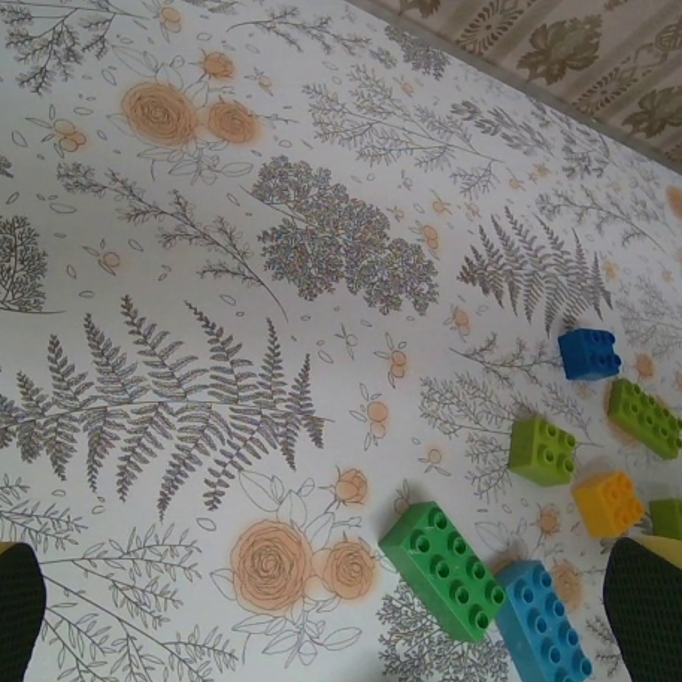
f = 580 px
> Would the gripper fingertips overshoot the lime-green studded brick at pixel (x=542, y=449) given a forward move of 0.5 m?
yes
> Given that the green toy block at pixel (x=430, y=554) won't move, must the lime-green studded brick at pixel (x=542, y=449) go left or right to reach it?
left
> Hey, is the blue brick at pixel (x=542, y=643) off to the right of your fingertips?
yes
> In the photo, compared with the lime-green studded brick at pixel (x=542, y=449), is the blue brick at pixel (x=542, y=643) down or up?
down
